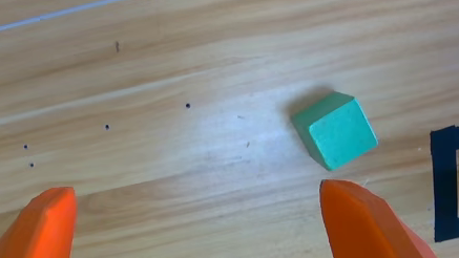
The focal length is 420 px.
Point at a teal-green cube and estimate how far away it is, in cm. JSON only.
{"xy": [334, 128], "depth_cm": 29.4}
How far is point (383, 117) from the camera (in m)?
0.332
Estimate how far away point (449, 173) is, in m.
0.346
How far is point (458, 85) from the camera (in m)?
0.324
